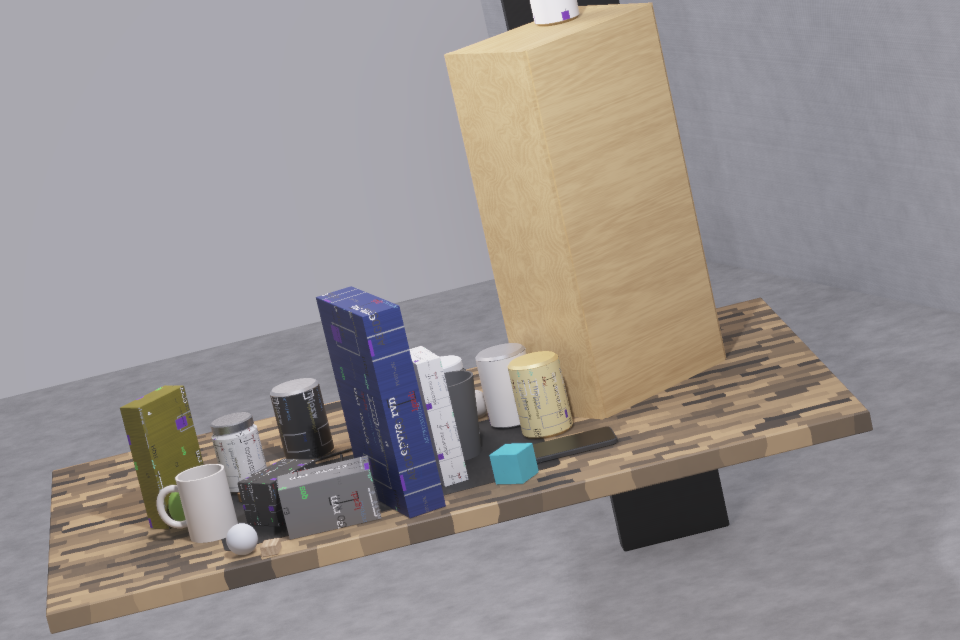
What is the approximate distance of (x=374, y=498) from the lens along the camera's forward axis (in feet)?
14.32

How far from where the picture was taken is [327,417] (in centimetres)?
494.2

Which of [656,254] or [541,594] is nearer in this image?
[656,254]

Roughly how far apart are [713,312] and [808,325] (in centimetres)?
321.6

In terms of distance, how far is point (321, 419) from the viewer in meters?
4.72

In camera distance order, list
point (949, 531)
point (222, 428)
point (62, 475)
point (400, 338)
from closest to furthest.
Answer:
point (400, 338) → point (222, 428) → point (62, 475) → point (949, 531)

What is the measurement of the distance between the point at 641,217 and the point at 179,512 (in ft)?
2.58

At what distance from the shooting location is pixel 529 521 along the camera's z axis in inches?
271.77

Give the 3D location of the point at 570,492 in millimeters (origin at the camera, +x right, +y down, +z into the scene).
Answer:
(122, 233, 4342)

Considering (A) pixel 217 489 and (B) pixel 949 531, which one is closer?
(A) pixel 217 489

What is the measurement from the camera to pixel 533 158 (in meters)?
4.53

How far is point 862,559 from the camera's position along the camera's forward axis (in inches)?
244.76

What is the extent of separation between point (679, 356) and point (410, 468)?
549mm

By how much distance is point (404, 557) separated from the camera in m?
6.85

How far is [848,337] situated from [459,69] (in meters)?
3.31

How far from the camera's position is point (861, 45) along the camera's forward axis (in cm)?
775.8

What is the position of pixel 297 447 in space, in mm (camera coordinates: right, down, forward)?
(-268, 187, 4717)

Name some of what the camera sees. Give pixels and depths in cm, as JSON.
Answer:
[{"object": "can", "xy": [540, 395], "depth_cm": 455.3}, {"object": "phone", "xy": [574, 444], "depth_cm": 448.4}]
